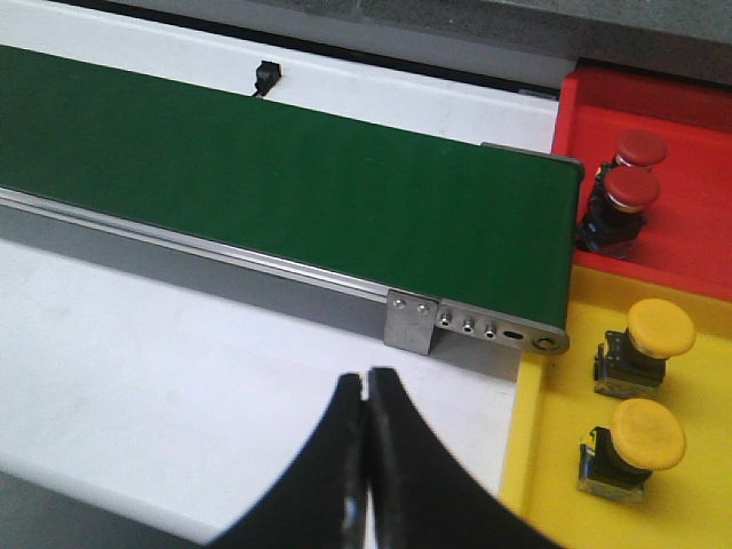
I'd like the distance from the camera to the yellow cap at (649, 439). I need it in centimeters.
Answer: 29.0 centimeters
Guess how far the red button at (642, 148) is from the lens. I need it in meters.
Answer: 0.422 meters
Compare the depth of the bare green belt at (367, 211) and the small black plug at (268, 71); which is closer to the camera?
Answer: the bare green belt
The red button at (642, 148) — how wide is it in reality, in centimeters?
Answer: 3.6 centimeters
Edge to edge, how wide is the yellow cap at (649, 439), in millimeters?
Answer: 36 millimeters
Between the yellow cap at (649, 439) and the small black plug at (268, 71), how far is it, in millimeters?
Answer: 490 millimeters
